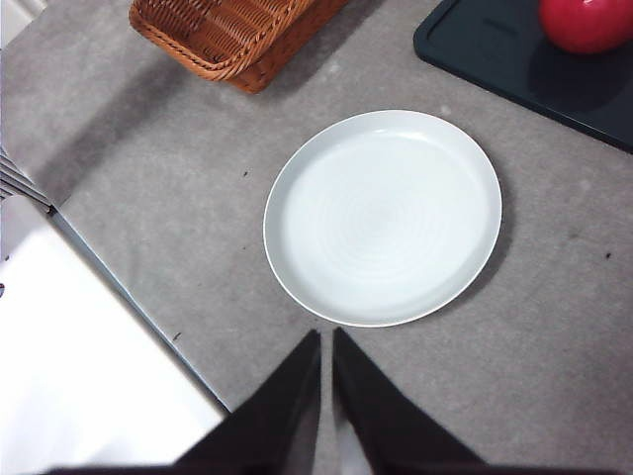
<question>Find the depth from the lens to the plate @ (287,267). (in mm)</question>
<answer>The camera is 356 millimetres from the plate @ (287,267).</answer>
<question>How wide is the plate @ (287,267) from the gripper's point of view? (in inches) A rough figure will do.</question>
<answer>Probably around 7 inches.</answer>
